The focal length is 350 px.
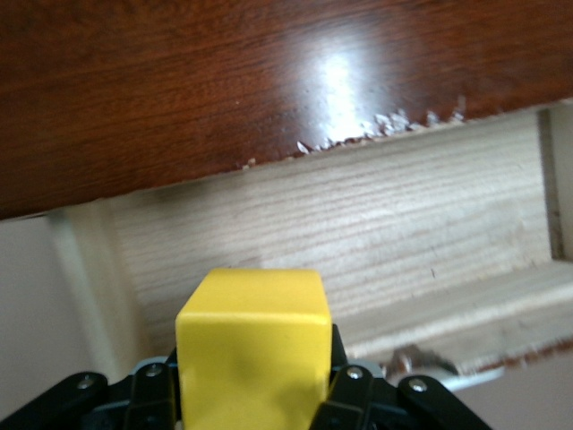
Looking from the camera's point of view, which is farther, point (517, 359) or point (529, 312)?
point (529, 312)

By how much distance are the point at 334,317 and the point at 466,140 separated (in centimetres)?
15.8

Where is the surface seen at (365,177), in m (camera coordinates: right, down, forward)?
(0.053, -0.027, 0.240)

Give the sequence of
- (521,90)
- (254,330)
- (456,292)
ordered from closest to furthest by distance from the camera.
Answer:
(254,330)
(521,90)
(456,292)

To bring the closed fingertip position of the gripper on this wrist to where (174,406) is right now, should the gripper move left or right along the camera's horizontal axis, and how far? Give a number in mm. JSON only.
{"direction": "left", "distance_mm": 21}

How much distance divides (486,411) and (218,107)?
0.311 m

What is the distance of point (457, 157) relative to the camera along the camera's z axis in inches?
9.72

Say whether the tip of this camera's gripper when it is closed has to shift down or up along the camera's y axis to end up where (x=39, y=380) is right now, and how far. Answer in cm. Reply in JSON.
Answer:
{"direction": "down", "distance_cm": 5.2}

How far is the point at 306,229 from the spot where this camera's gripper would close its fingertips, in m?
0.093

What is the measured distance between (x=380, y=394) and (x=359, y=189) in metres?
0.152

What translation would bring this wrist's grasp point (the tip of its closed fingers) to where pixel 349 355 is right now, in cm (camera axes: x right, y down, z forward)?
(4.8, 2.6, 4.9)

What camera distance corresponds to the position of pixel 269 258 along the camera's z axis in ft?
0.779

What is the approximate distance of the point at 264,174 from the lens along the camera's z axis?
0.231m

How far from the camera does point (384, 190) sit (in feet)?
0.795

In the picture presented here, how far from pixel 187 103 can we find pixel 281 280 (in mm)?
82

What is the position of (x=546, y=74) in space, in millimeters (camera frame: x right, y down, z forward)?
(117, -64, 156)

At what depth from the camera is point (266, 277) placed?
14.7 centimetres

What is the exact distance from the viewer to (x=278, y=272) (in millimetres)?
153

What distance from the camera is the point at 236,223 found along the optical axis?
23.2cm

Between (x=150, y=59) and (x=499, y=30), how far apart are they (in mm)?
151

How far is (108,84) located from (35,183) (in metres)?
0.049

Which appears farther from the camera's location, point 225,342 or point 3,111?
point 3,111

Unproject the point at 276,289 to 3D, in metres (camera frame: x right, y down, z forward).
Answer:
(-0.005, 0.028, 0.133)

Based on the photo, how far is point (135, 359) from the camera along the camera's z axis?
8.53 inches

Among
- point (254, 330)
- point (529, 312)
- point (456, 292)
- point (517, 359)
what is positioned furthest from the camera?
point (456, 292)

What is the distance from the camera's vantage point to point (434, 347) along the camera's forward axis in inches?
8.19

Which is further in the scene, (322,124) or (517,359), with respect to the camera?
(517,359)
